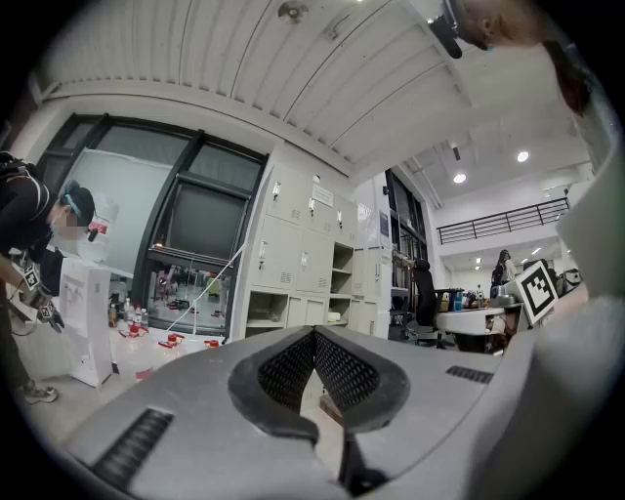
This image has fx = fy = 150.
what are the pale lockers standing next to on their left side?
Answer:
they're next to a big dark-framed window.
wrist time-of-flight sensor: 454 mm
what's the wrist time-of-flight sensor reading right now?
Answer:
454 mm
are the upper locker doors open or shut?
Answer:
the upper locker doors are shut.
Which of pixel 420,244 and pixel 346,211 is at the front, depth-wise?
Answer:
Pixel 346,211.
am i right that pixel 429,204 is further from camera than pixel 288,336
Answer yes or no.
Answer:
Yes.
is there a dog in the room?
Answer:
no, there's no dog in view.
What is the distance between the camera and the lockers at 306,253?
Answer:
Approximately 3.4 feet.
